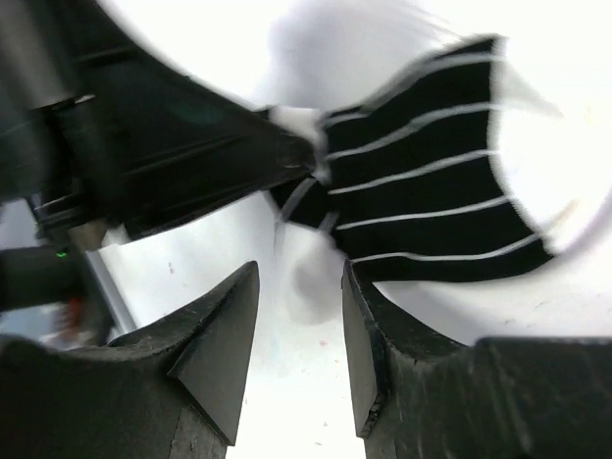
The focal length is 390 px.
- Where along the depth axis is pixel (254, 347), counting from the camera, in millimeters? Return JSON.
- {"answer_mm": 235}
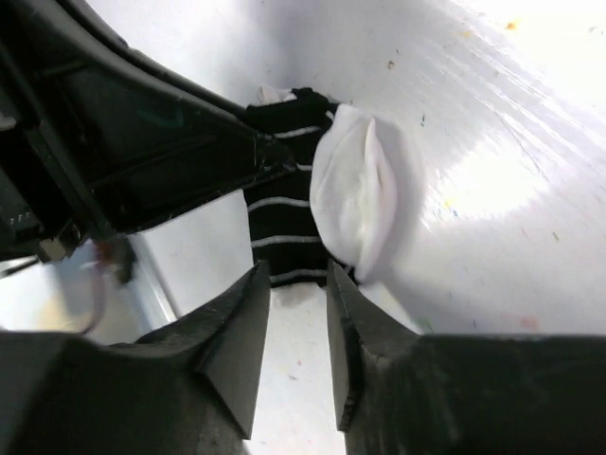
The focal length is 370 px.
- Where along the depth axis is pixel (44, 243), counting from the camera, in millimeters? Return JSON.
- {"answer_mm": 126}
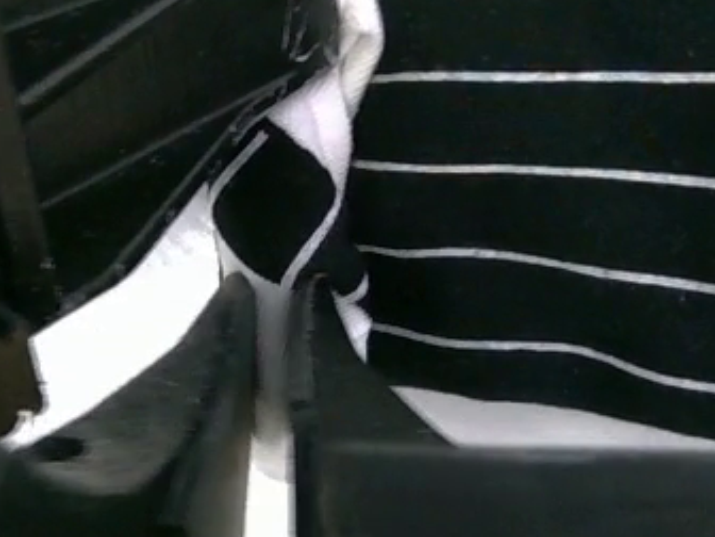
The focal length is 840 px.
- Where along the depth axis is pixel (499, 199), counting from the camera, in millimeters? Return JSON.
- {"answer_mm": 151}
